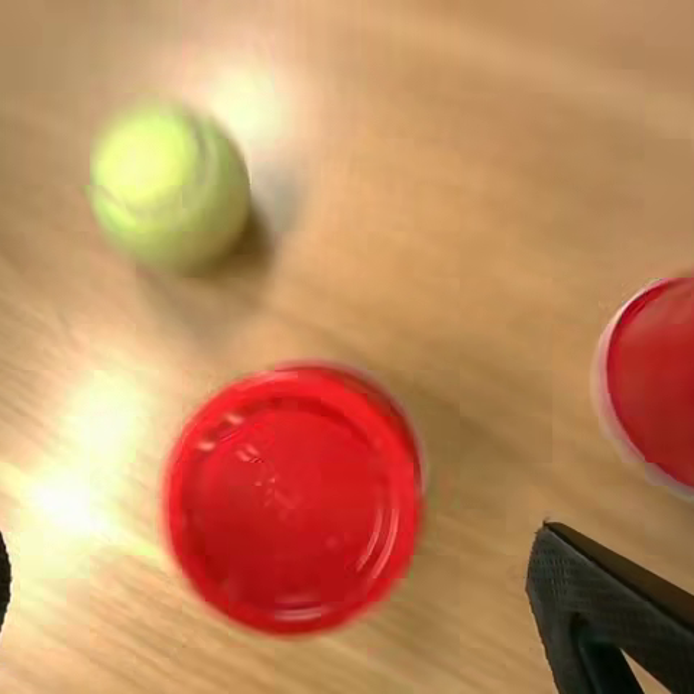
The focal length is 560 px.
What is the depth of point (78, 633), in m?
0.244
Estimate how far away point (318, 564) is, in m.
0.127
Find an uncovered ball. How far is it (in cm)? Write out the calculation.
Location: (171, 184)
Opposite edges: (161, 270), (177, 104)
Size in pixels = √((177 - 161)² + (270 - 104)²) = 167 px
Actual size ≈ 6.3 cm
Distance = focal length · actual size / size in pixels = 560 · 6.3 / 167 = 21.1 cm
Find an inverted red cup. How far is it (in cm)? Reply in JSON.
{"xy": [292, 499], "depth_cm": 12.9}
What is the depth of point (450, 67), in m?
0.260
